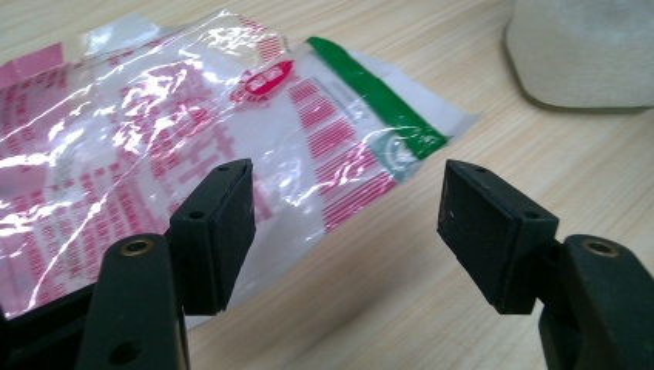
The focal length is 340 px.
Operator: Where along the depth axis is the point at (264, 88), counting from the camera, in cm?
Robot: The point at (264, 88) sits about 14 cm away.
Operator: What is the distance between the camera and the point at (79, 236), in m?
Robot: Somewhere near 0.12 m.
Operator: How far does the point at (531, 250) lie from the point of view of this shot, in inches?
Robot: Depth: 3 in.
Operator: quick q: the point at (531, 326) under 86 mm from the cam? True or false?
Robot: False.
